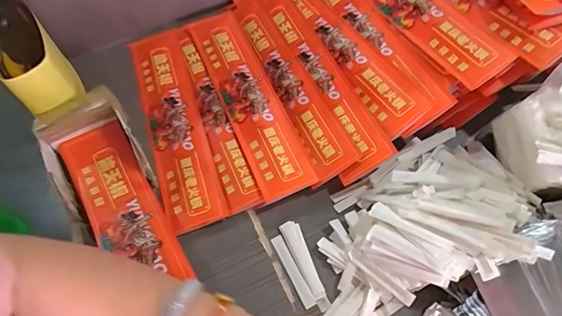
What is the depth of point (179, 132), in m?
0.550
